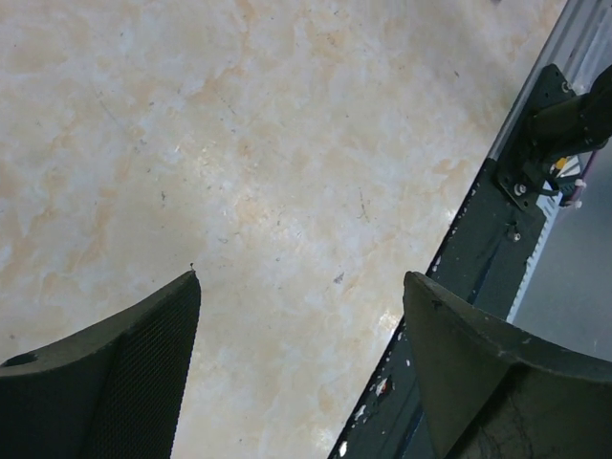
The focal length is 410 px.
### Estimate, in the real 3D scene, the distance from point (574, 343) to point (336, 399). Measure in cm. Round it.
35 cm

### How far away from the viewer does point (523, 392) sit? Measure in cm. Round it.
7 cm

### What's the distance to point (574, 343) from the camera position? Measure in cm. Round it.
51 cm

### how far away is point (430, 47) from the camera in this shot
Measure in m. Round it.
0.42 m

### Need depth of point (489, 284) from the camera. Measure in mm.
437 mm

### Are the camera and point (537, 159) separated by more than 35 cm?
yes

